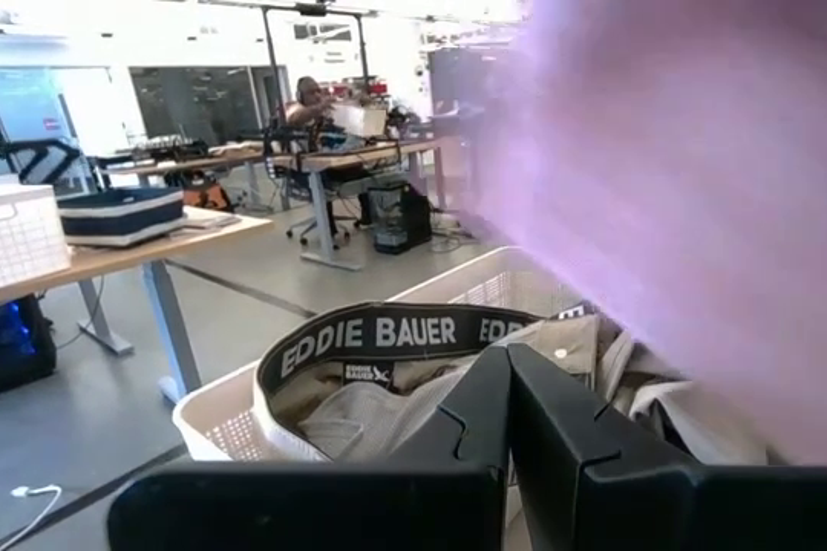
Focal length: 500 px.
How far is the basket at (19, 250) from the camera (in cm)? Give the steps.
Real size ≈ 23.4 cm
Edge pixels: (19, 185), (19, 282)
Apparent size = 282 - 185 = 97 px
Distance = focal length × real size / apparent size = 500 × 23.4 / 97 = 120.6 cm
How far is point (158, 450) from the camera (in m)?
1.79
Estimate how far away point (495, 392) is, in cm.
7.8
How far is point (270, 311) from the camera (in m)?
2.98
